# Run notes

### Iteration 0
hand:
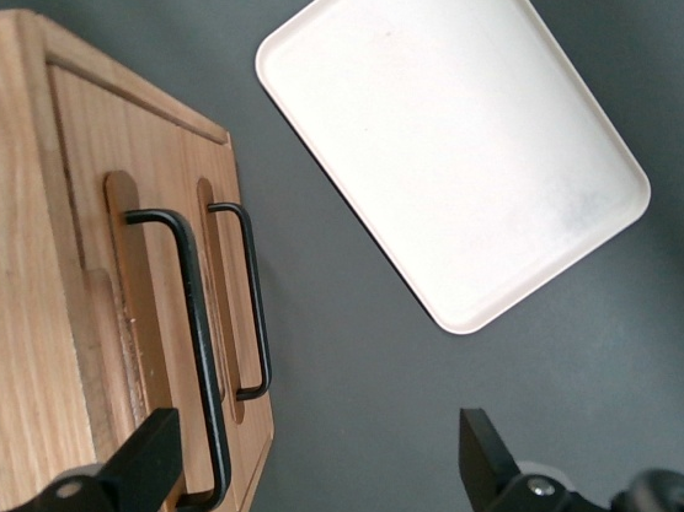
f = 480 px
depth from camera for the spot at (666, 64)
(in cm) I'd estimate 48.4 centimetres.
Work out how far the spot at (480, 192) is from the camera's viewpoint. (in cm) Roughly 50.5 centimetres.

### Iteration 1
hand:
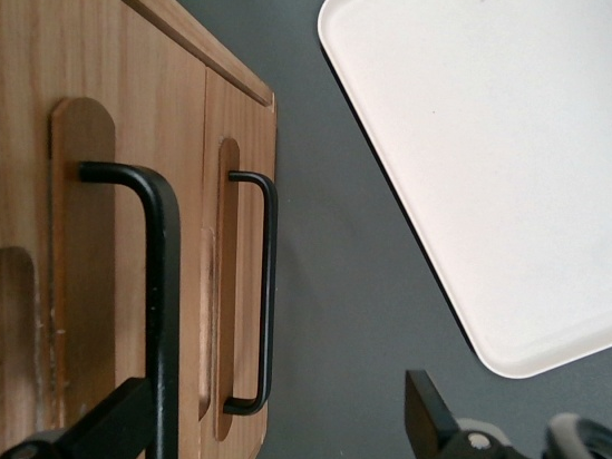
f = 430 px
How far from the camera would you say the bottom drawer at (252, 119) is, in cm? Maybe 32.9 centimetres.
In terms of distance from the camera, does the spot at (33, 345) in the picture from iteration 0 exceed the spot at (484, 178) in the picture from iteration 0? No.
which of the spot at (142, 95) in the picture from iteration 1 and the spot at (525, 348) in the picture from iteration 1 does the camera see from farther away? The farther one is the spot at (525, 348) in the picture from iteration 1.
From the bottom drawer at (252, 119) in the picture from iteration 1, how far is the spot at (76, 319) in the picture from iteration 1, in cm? That's roughly 22.2 centimetres.
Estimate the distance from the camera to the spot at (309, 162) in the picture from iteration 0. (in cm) About 50.6 centimetres.
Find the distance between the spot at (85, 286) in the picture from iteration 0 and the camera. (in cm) Looks like 20.8 centimetres.
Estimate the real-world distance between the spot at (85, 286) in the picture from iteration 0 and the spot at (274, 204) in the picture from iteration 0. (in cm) About 31.6 centimetres, straight-line.
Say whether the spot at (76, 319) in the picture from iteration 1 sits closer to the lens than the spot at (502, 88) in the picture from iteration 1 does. Yes.
